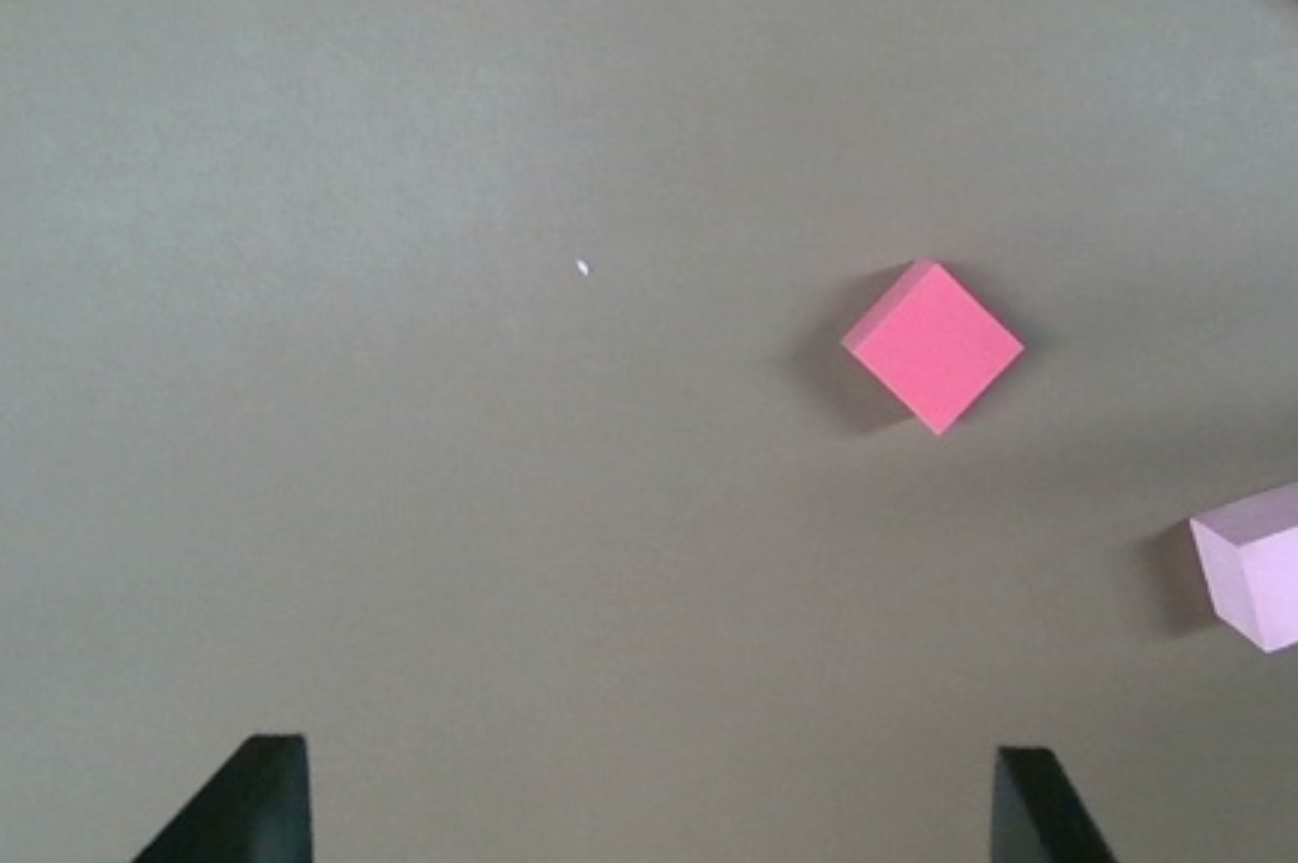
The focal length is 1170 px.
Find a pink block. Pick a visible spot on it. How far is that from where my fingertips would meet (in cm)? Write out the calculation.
Where the fingertips would meet: pixel (652, 805), depth ≈ 16.4 cm
Pink block: pixel (927, 337), depth ≈ 55.8 cm
Forward = object depth − fingertip depth = 55.8 − 16.4 = 39.4 cm
Right of the fingertips ≈ 10.7 cm
Down from the fingertips ≈ -7.6 cm
Straight-line distance = √(forward² + right² + down²) = √(39.4² + 10.7² + (-7.6)²) = 41.5 cm
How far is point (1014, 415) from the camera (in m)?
0.63
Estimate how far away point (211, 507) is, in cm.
62.6
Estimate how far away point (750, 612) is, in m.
0.64
